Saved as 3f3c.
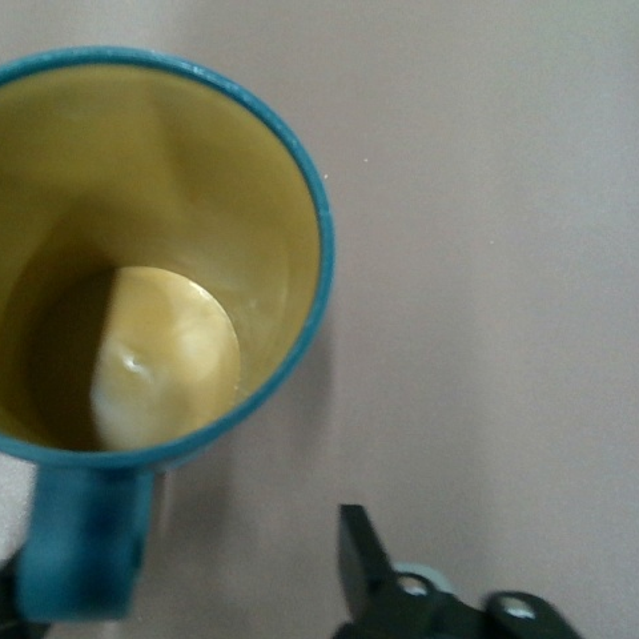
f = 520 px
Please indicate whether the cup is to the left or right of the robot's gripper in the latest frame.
left
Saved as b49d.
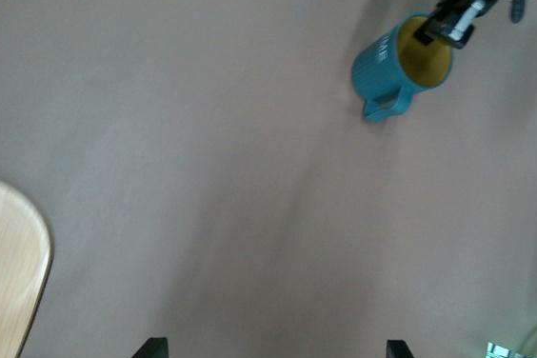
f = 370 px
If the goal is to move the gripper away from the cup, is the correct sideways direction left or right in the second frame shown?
left
